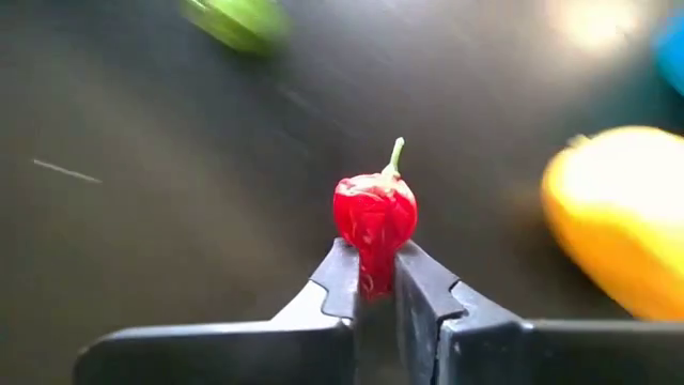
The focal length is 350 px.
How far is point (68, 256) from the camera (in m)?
0.14
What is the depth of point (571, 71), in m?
0.18
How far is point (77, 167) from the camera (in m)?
0.15
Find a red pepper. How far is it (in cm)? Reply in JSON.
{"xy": [374, 214], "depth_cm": 9.9}
